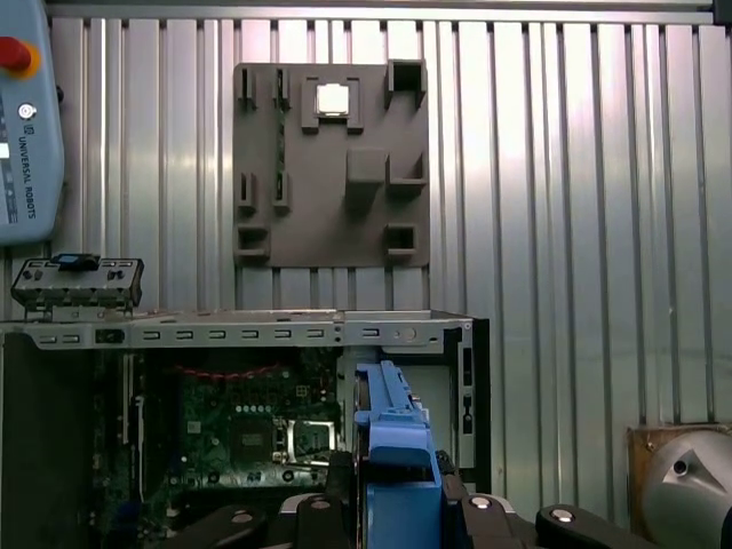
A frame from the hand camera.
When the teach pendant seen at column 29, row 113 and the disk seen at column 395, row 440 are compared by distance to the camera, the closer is the disk.
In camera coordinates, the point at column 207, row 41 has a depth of 19.0 inches.
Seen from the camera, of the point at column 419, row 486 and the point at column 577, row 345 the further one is the point at column 577, row 345.
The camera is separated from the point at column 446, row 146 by 19.3 inches.
